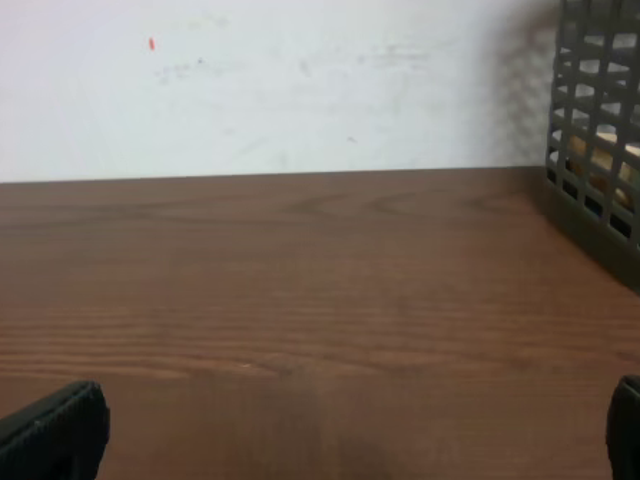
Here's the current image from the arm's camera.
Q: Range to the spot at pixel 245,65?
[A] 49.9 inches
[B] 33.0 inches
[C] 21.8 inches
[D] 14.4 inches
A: C
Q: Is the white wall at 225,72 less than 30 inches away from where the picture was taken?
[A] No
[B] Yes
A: B
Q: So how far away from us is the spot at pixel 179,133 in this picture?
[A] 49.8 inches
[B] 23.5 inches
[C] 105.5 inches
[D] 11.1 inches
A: B
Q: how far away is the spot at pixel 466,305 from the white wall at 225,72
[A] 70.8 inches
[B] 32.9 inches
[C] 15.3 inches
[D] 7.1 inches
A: C
